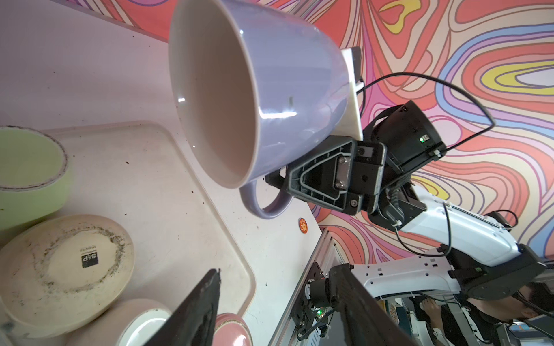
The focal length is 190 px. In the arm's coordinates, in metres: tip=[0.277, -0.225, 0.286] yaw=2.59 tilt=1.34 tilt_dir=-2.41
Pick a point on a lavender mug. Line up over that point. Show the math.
Lavender mug: at (258, 71)
Going straight down, the gripper lands at: (131, 319)
Offset right in the picture ≈ -0.060 m, after correcting for the viewing angle (in raw pixels, the point is right of the landing spot)
Offset up in the picture ≈ 0.049 m
Picture right, in the arm's axes = (cos(yaw), sin(yaw)) = (cos(2.59), sin(2.59)) = (-0.852, 0.524)
Picture up, in the arm's axes = (-sin(yaw), cos(yaw)) = (-0.524, -0.852)
Move = offset right * picture right + offset up * picture up = -0.060 * (-0.852, 0.524) + 0.049 * (-0.524, -0.852) = (0.025, -0.073) m
Target = tip + move = (0.277, -0.225) + (0.025, -0.073) = (0.302, -0.298) m
Length of the move = sqrt(0.025^2 + (-0.073)^2) = 0.077 m
Lined up to begin with (within 0.02 m)? 0.077 >= 0.02, so no
